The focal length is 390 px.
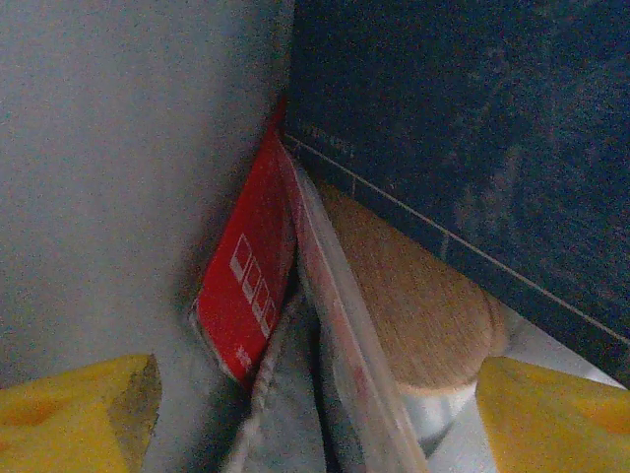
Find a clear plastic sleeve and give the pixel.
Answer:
(340, 296)

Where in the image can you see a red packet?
(246, 276)

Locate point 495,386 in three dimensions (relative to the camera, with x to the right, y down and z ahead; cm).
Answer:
(4.0, 3.3, 8.5)

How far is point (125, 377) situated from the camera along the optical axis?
79 mm

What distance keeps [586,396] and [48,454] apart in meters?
0.091

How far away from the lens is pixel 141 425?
0.086 metres

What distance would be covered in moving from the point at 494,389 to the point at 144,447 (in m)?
0.080

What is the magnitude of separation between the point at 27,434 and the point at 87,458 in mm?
13

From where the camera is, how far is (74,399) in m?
0.069

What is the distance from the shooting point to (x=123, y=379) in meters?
0.078

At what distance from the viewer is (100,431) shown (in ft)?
0.230

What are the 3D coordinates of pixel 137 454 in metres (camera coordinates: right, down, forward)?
(-0.039, 0.048, 0.084)

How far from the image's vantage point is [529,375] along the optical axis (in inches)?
3.10

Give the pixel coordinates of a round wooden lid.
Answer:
[413, 315]

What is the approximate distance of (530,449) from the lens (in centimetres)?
7.2

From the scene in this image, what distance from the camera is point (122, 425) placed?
0.078 meters
